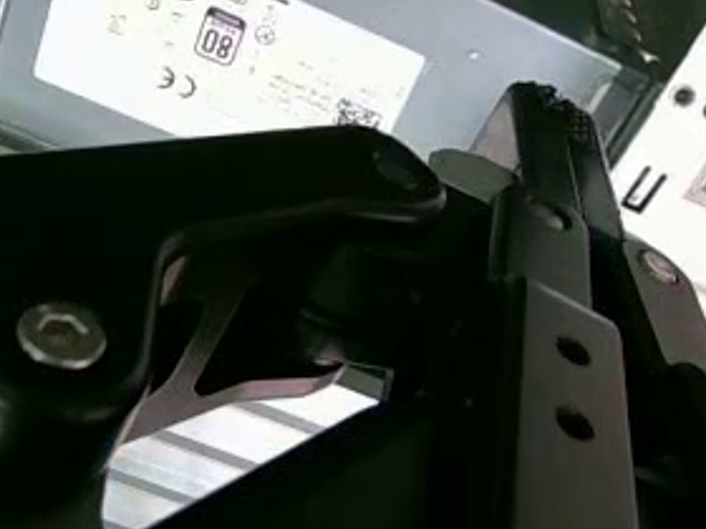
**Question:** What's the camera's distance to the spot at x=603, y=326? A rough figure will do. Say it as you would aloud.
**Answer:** four inches

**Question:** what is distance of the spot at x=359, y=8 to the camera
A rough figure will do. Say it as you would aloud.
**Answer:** eight inches

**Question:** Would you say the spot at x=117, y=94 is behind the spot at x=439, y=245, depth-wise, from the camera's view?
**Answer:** yes

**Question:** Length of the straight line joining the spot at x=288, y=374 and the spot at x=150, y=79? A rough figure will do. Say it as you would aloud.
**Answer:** five inches

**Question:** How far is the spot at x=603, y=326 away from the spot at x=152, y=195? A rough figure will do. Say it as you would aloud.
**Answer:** two inches

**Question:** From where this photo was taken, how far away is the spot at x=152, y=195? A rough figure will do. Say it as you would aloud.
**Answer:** four inches

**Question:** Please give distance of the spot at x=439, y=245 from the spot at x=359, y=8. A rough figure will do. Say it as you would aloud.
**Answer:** four inches

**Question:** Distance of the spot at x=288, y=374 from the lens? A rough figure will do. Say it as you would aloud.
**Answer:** five inches

